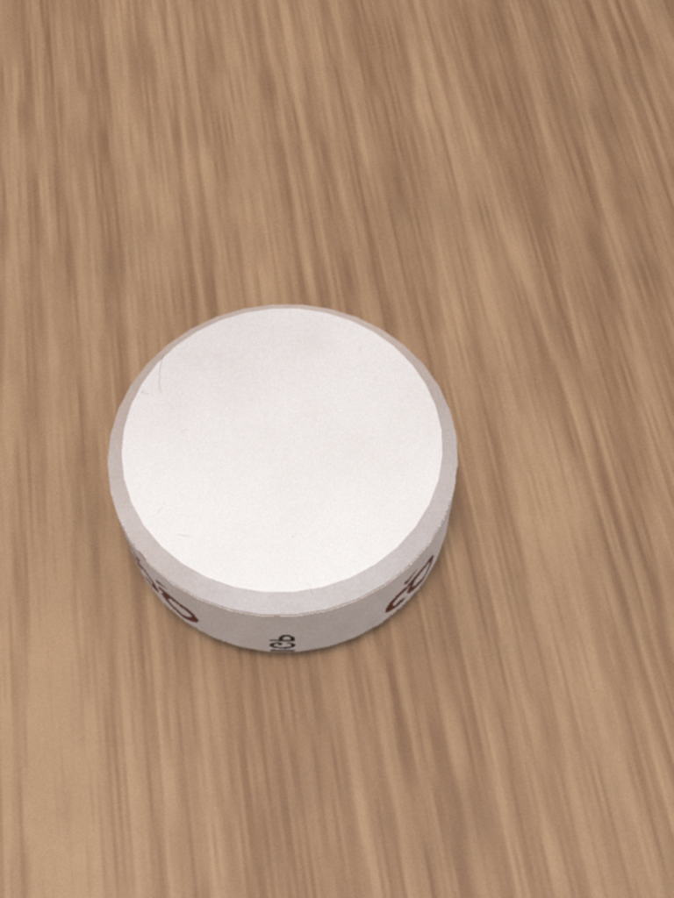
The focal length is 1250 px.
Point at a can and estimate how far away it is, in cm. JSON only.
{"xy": [283, 476], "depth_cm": 29.5}
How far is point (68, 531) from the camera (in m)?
0.33
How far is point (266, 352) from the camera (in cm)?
31.1
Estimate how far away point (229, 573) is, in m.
0.28
